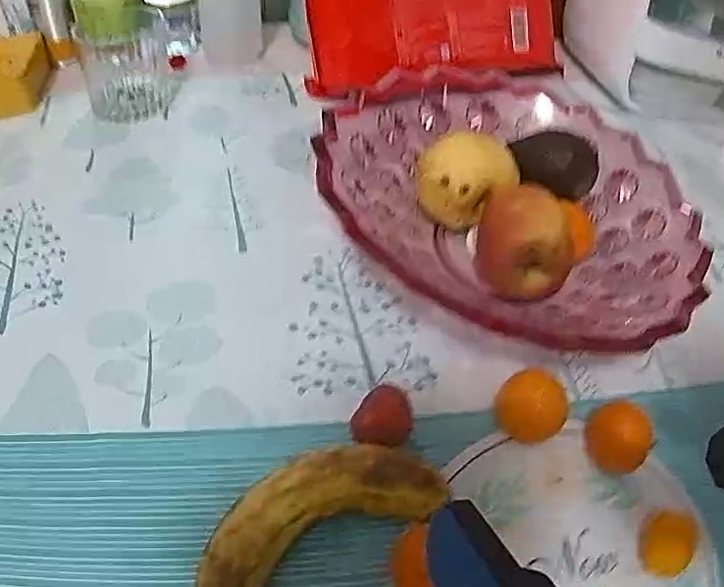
Tell me the distance from the viewpoint to the point at x=482, y=31. Measure in centimetres. Number only.
54.5
Find the distance between the point at x=372, y=487 and the camera. Measure in centimetres. Number only.
27.0
Which is the more faraway one, the point at x=572, y=188 or the point at x=509, y=9?
point at x=509, y=9
camera to the point at x=190, y=463 distance pls
Measure in centimetres. Number only.
29.3
In this picture, how far from the camera is the point at x=291, y=286 (centimetres)? Number only.
38.2
